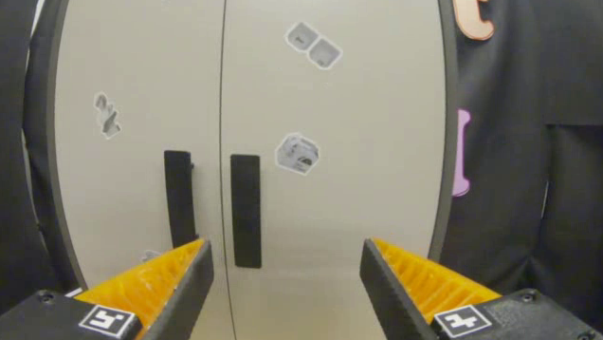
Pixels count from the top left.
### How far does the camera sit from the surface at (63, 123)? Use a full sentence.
The z-distance from the camera to the surface at (63, 123) is 309 millimetres.

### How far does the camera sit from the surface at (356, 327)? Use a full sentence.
The z-distance from the camera to the surface at (356, 327) is 370 millimetres.

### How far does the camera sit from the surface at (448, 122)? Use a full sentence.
The z-distance from the camera to the surface at (448, 122) is 309 millimetres.

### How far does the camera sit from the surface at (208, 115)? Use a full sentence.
The z-distance from the camera to the surface at (208, 115) is 310 millimetres.

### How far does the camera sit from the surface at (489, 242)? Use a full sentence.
The z-distance from the camera to the surface at (489, 242) is 871 millimetres.

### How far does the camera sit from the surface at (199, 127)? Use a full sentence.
The z-distance from the camera to the surface at (199, 127) is 313 millimetres.

